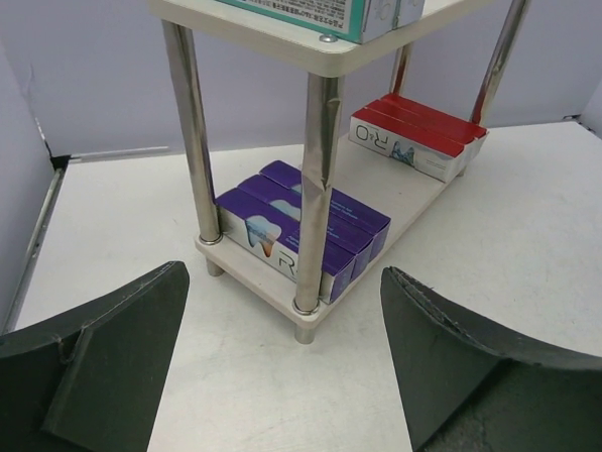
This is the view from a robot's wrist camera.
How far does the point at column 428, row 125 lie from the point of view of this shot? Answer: I'd estimate 651 mm.
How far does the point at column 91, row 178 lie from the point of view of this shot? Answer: I'd estimate 693 mm.
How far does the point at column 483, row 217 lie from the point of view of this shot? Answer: I'd estimate 660 mm.
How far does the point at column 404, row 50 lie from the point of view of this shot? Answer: I'd estimate 683 mm.
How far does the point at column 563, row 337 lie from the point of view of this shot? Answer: I'd estimate 496 mm.
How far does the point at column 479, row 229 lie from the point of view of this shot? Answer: I'd estimate 638 mm.
